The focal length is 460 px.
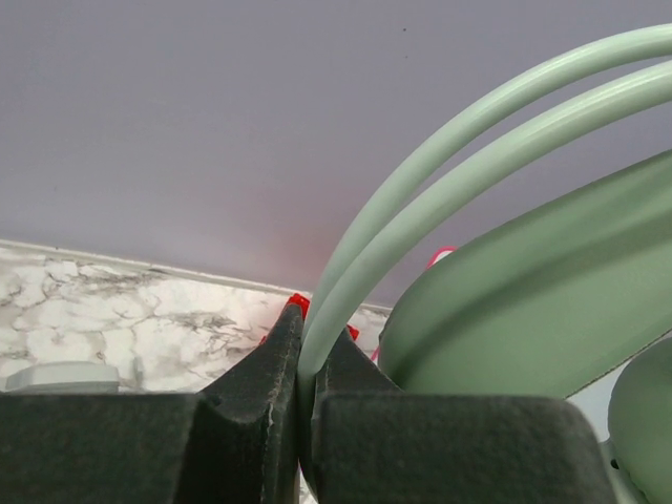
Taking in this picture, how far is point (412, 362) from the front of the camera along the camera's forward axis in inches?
4.45

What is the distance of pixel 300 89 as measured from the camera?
536mm

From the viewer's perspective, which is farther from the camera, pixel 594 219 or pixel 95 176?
pixel 95 176

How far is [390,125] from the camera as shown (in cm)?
58.1

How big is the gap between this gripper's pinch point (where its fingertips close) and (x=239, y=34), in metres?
0.429

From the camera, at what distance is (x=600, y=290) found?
95 millimetres

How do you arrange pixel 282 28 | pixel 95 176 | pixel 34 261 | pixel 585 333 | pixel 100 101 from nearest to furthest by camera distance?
pixel 585 333
pixel 282 28
pixel 100 101
pixel 95 176
pixel 34 261

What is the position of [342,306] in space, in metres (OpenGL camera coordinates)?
(0.001, -0.011, -0.094)

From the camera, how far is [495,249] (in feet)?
0.369

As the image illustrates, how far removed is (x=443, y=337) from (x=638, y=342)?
4.0 cm

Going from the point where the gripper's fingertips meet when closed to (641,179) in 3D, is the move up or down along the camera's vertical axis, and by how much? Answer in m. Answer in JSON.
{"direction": "up", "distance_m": 0.037}

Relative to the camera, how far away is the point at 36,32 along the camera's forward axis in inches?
18.52

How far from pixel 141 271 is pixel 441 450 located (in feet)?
2.569

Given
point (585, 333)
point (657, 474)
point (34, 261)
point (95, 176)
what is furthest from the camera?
point (34, 261)

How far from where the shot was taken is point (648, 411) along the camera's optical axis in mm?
181

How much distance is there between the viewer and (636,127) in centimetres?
61.4

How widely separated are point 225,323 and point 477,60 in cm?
52.8

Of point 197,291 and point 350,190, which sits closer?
point 350,190

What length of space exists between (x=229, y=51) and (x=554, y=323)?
492 mm

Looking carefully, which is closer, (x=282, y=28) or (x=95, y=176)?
(x=282, y=28)

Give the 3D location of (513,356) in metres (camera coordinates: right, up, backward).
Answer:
(0.039, -0.023, -0.098)

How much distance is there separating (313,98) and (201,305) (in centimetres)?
38.9

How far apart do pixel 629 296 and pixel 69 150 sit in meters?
0.651

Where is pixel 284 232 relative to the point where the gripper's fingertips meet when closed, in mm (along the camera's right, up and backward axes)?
(-76, 51, -579)

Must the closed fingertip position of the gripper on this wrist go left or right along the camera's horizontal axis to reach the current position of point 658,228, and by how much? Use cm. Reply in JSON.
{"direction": "right", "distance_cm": 7.5}

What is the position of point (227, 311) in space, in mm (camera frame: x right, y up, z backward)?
(-181, -99, -755)

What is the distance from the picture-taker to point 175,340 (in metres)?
0.689
